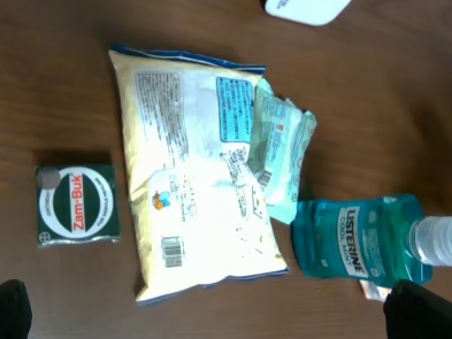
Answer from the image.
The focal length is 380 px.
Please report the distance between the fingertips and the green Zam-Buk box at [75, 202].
That's about 220 mm.
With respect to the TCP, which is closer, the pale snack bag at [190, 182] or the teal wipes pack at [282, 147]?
Closer one's the pale snack bag.
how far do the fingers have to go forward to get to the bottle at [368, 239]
About 165 mm along the axis.
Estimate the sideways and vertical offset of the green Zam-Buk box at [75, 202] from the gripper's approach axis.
Go 100 mm left and 78 mm down.
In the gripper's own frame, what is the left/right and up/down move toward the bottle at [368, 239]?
Aligning the claw with the bottle at [368, 239] in the end effector's frame takes 127 mm right and 102 mm down.
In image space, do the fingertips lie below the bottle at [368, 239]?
Yes.
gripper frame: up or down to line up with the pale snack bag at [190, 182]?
In the tool frame, pointing straight at the pale snack bag at [190, 182] requires the gripper to move down.
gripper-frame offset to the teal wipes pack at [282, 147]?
The gripper should go 74 mm right, 65 mm down and 259 mm forward.
